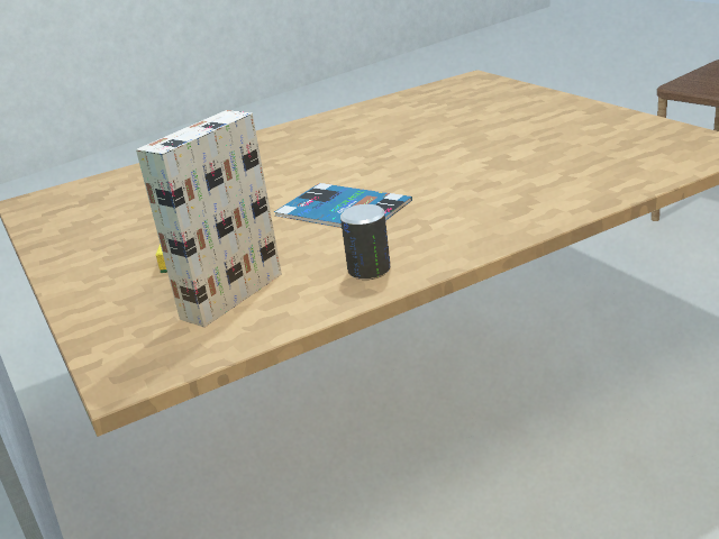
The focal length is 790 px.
In this picture, how far from the camera is the box at (x=211, y=215)?
Answer:
122 centimeters
Looking at this photo, is the can at (x=365, y=241) or the book at (x=335, y=200) farther from where the picture was taken?
Answer:
the book
How far would I have to move to get from the box at (x=211, y=215) to the book at (x=335, y=200) in a straight line?
Answer:
45 centimeters
between point (x=152, y=184) and point (x=664, y=356) which is further from camera
Answer:
point (x=664, y=356)
When you look at this picture and think about how far things are from the camera, which would you say is nearer, point (x=298, y=198) or point (x=246, y=137)?
Answer:
point (x=246, y=137)
What distance is point (x=233, y=210) from the camera at?
Answer:
126 centimeters
When you look at this picture and think about how far things are from the camera, which would you say is nearer, point (x=30, y=203) or point (x=163, y=349)?
Answer:
point (x=163, y=349)
